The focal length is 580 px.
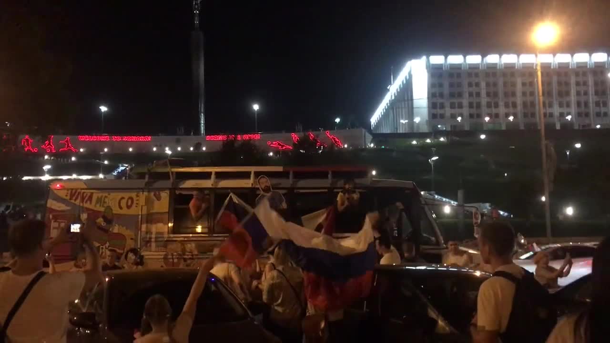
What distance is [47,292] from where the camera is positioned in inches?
139

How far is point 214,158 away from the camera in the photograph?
179 feet

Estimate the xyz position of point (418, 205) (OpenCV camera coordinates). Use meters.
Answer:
(2.13, 0.63, 10.89)

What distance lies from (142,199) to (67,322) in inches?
283

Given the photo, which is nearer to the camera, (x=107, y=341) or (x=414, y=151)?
(x=107, y=341)

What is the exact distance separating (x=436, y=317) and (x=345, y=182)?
16.4 ft

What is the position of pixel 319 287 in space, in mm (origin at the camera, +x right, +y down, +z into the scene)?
(128, 1050, 5246)

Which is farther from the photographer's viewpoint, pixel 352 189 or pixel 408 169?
pixel 408 169

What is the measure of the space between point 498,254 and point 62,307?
2.76 meters

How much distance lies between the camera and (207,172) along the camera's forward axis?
36.3ft

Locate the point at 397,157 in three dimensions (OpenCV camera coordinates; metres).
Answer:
(12.07, -1.83, 75.19)

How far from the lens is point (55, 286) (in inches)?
140

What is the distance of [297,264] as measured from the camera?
539 cm

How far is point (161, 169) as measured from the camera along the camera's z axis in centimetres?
1116

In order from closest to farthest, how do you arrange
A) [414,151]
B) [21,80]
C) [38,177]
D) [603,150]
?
[21,80], [38,177], [603,150], [414,151]

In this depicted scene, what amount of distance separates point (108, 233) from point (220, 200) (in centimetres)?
213

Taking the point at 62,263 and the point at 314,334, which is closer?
the point at 314,334

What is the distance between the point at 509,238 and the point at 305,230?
2066mm

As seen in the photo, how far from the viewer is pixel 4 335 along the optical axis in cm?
346

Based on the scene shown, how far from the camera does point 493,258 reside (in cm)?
368

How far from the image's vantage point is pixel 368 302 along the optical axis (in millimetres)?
5930

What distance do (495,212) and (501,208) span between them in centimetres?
4039

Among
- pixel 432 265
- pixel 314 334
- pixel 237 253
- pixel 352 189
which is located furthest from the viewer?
pixel 352 189
